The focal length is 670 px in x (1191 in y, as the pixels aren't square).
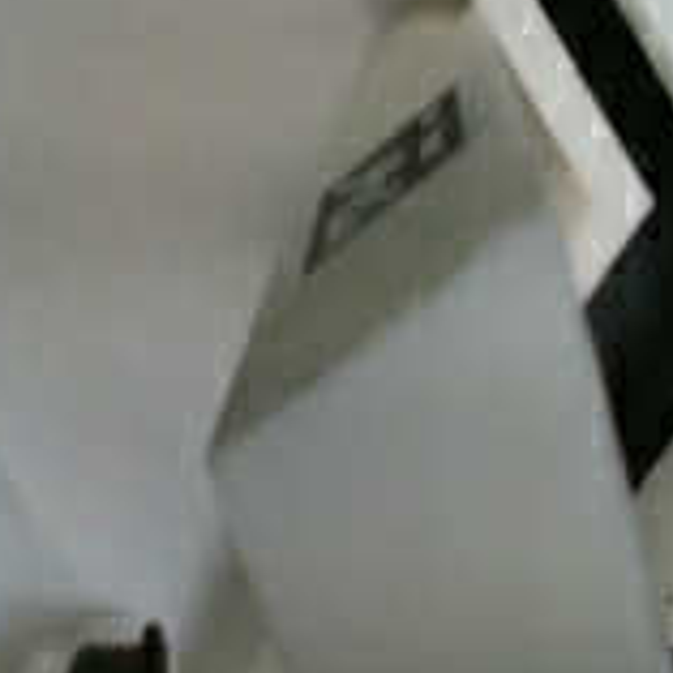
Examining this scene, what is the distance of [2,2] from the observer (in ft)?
0.47

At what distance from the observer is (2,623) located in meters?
0.18

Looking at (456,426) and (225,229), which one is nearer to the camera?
(456,426)

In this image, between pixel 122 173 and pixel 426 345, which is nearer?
pixel 426 345

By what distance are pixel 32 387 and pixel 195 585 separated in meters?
0.05

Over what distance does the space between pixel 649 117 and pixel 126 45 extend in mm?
106

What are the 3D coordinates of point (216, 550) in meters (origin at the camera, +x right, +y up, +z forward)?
(-0.029, -0.030, 0.167)

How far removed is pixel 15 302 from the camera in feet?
0.52

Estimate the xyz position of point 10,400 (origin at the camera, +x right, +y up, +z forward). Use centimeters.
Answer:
(-7.7, -0.9, 16.4)

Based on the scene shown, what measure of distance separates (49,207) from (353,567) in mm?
110

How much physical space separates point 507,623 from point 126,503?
120 millimetres

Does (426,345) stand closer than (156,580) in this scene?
Yes

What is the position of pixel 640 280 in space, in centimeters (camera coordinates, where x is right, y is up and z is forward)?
(6.4, 0.7, 14.0)

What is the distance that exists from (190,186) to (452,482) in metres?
0.10

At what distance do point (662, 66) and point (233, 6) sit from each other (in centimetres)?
8.1

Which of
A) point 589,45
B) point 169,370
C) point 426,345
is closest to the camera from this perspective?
point 426,345

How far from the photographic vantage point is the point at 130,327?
156 millimetres

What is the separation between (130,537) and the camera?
0.17m

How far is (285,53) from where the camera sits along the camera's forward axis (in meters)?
0.14

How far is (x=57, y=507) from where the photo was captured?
6.66 inches

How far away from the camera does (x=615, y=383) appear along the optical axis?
0.479 feet

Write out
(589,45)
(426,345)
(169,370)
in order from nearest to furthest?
(426,345)
(589,45)
(169,370)

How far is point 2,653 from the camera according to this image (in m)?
0.18
